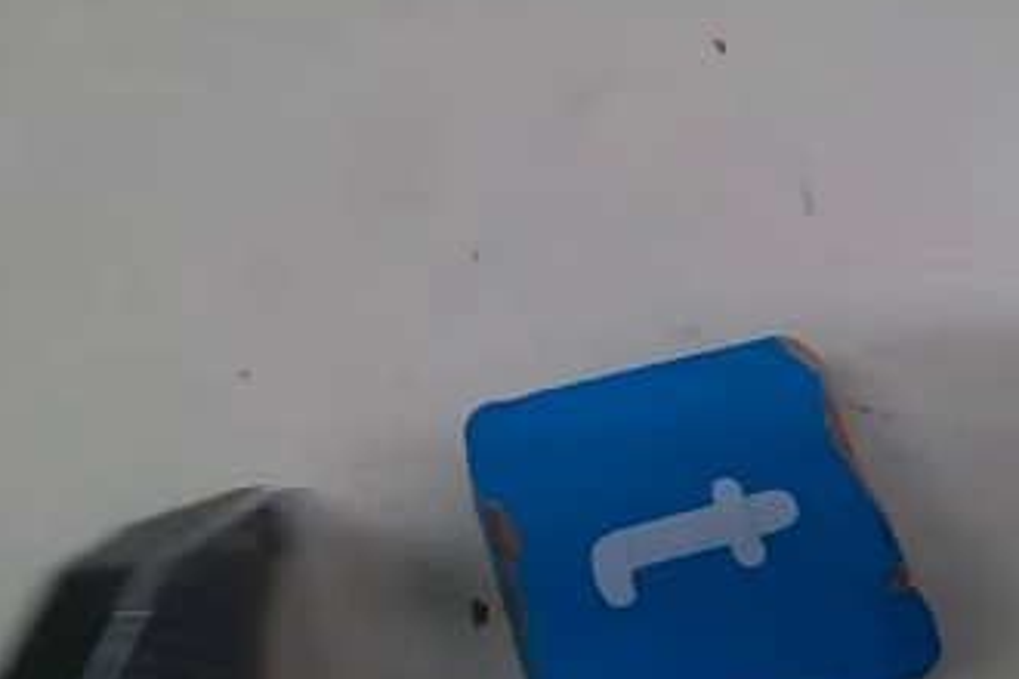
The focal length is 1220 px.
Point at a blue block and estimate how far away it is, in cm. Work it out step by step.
Pixel: (711, 594)
Endpoints: (508, 606), (874, 501)
Apparent span = √((874 − 508)² + (606 − 501)²) = 381 px
True span ≈ 3.2 cm
Depth = focal length × true span / apparent span = 1220 × 3.2 / 381 = 10.2 cm
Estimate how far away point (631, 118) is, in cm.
13.6
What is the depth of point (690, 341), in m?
0.125
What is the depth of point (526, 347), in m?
0.123
